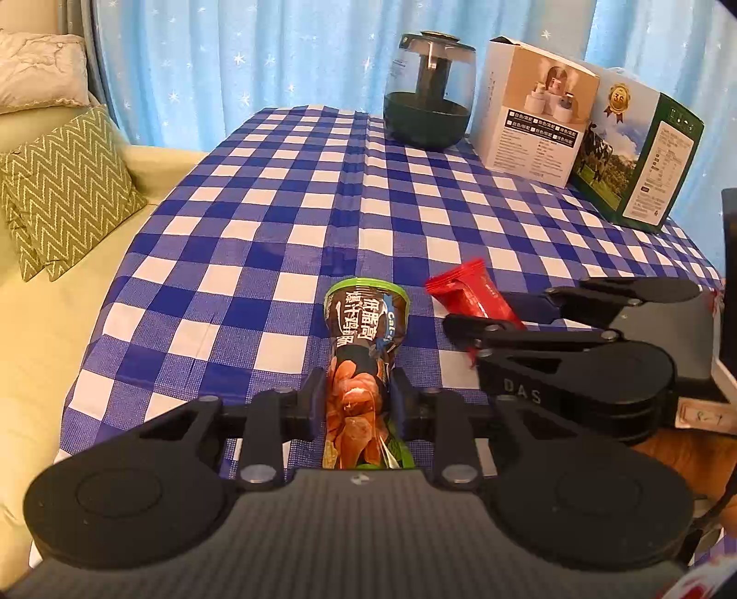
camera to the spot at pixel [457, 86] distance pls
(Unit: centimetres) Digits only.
40.3
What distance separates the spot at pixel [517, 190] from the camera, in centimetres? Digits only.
38.7
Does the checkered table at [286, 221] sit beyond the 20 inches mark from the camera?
no
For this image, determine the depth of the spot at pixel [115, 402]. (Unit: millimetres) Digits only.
155
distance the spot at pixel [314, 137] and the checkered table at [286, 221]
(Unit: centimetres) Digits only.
21.5
